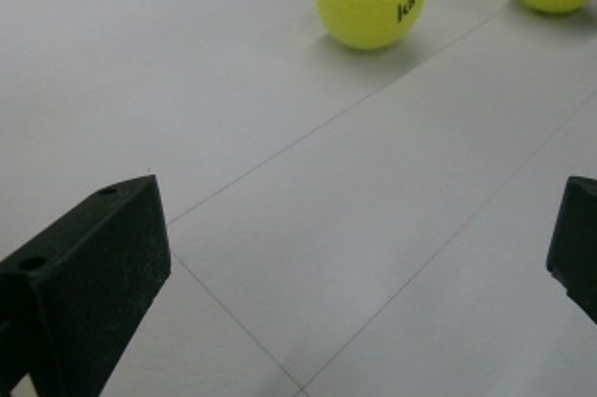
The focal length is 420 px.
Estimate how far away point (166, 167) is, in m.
0.200
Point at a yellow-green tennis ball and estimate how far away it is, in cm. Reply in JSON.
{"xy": [367, 23], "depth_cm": 23.5}
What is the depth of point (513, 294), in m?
0.160
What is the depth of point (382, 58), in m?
0.264
